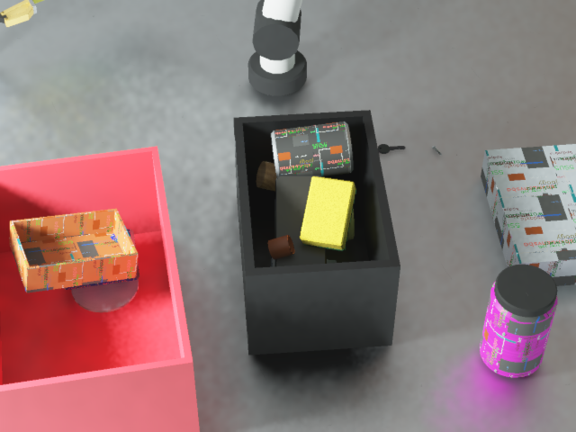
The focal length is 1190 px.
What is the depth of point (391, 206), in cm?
183.1
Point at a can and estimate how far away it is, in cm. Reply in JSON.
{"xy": [313, 150], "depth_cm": 166.3}
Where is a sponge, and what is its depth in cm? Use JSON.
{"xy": [328, 213], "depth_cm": 161.2}
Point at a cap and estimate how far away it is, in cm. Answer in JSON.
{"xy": [281, 247], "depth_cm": 161.0}
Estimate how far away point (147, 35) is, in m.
2.115
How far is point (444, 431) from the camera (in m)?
1.556
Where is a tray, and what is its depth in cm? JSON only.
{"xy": [72, 250], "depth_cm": 164.3}
